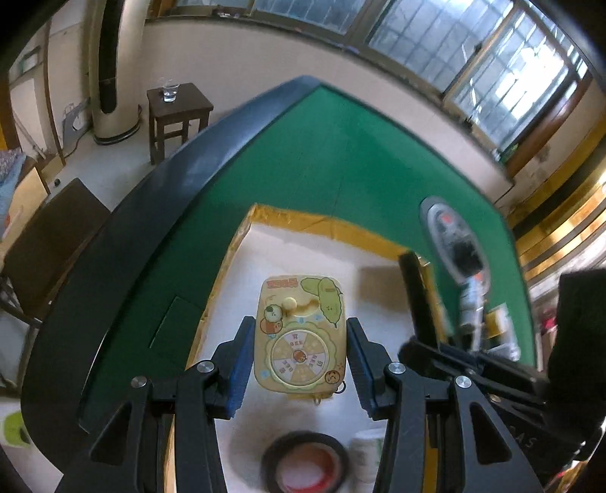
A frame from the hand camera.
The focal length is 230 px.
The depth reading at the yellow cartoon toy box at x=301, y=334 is 0.100 meters.
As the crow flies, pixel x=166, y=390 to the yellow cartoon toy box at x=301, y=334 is 0.062 meters.
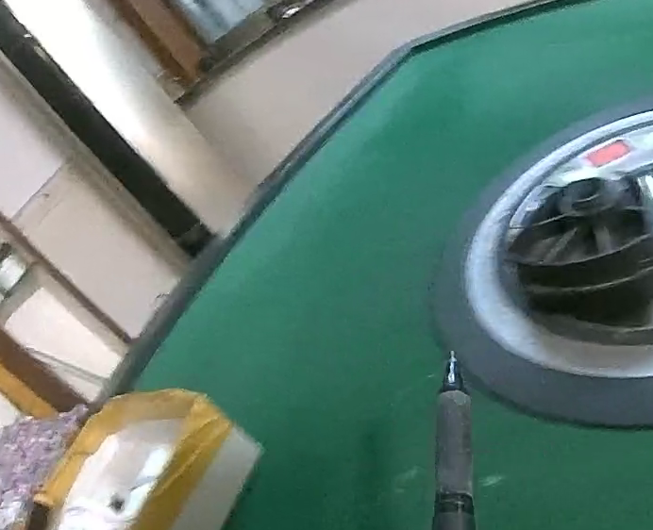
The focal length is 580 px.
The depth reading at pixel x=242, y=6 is 1.898 meters.
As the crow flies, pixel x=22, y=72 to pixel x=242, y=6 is 0.760 meters.
